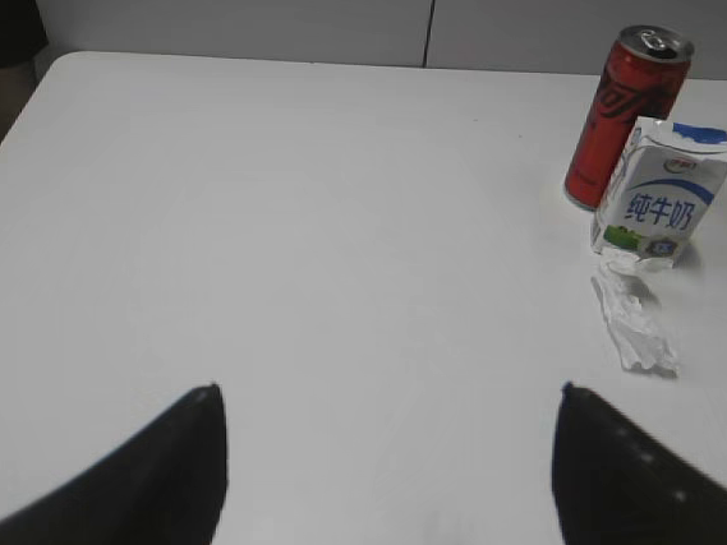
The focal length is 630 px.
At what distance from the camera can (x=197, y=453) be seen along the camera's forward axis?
10.4 cm

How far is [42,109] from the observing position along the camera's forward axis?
0.608 metres

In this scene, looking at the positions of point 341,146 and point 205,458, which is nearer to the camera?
point 205,458

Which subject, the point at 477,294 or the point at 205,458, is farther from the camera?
the point at 477,294

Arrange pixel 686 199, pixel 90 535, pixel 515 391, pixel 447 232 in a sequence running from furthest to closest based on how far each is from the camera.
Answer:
pixel 447 232 > pixel 686 199 > pixel 515 391 > pixel 90 535

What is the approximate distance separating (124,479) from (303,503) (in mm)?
275

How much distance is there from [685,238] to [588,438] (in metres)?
0.422

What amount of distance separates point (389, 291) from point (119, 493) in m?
0.379

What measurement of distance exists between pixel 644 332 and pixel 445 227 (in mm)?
170

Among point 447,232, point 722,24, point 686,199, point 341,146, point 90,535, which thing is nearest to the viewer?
point 90,535

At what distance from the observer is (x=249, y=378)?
39.8 centimetres

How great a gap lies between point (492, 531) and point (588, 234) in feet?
0.889

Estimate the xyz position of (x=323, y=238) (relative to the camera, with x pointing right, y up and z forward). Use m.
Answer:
(-0.031, 0.027, 0.496)

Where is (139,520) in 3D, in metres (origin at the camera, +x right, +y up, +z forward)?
(-0.029, -0.032, 0.084)

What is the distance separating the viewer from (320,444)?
36.8cm

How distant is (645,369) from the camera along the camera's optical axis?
42.0 centimetres

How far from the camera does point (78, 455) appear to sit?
35.7 cm

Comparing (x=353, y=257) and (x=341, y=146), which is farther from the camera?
(x=341, y=146)

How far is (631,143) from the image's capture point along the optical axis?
0.446 metres

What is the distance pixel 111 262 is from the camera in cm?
46.6

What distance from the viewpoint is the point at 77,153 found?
0.559 m

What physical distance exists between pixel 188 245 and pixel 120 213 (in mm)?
69

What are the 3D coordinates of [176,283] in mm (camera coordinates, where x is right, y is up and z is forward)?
(-133, -8, 453)
